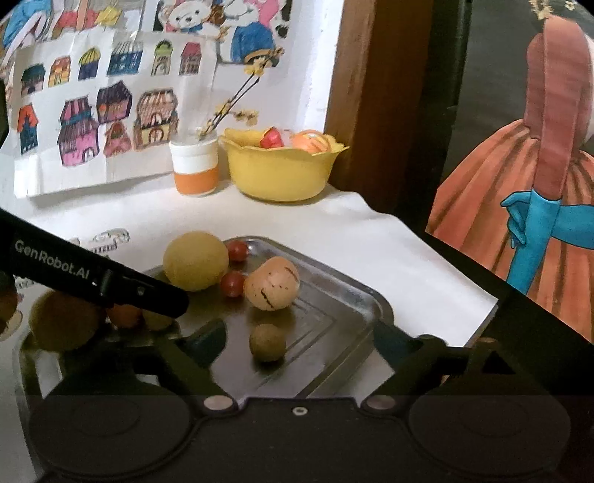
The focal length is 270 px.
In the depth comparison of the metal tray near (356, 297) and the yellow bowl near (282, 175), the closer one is the metal tray.
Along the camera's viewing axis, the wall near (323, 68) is 48 centimetres out.
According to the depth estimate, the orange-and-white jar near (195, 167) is 40 centimetres from the camera.
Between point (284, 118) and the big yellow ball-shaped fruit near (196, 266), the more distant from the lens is point (284, 118).
